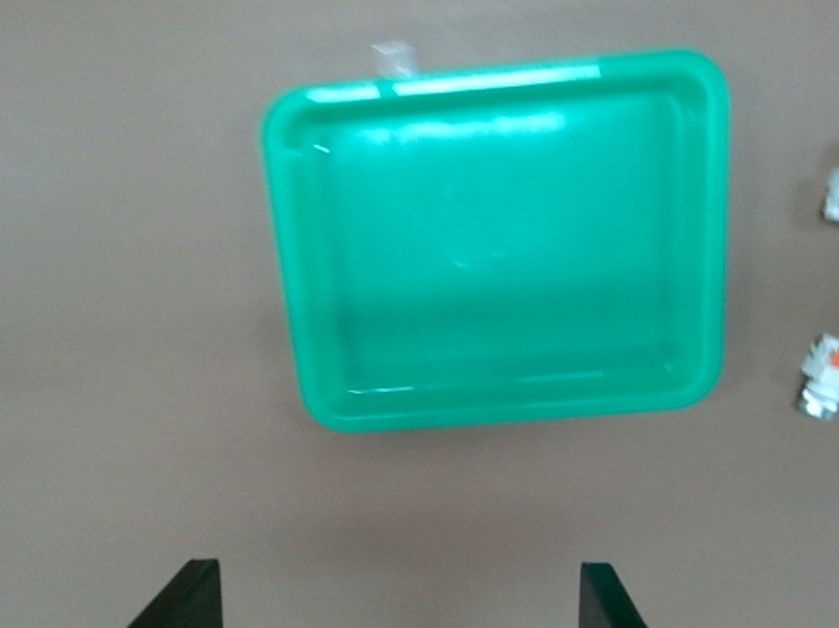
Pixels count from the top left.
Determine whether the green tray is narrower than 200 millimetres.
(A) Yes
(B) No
B
